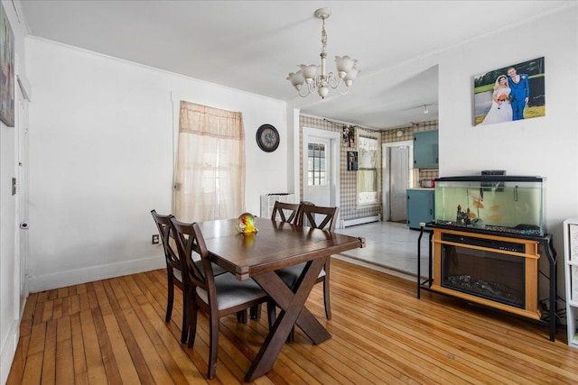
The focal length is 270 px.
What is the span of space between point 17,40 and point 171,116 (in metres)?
1.46

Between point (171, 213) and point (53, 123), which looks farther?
point (171, 213)

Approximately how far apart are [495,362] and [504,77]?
2.20 m

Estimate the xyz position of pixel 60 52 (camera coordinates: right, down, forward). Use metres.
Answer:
(-2.30, -1.41, 2.75)

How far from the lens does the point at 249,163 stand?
13.9 ft

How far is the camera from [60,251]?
280cm

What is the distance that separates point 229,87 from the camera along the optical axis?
394cm

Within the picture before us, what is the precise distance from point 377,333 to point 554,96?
226cm

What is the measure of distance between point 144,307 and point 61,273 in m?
1.15

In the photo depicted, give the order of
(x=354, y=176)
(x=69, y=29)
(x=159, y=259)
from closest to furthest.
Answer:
(x=69, y=29), (x=159, y=259), (x=354, y=176)

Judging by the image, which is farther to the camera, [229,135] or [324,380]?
[229,135]

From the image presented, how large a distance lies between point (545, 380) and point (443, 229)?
114cm

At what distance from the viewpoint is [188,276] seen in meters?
1.72

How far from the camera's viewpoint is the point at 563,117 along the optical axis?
2.08 metres

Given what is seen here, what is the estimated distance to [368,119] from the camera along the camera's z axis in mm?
5660

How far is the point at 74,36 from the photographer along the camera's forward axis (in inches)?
102

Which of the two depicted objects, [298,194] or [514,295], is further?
[298,194]

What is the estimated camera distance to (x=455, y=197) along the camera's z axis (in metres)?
2.41

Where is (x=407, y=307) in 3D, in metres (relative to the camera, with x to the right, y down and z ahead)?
(1.02, 0.99, 2.35)

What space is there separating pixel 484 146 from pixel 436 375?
1.96 m

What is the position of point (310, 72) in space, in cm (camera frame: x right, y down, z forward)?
(16, -89, 204)

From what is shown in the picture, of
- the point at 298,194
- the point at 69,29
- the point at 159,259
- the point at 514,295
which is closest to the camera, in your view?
the point at 514,295

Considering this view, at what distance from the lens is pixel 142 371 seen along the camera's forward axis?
1580 millimetres
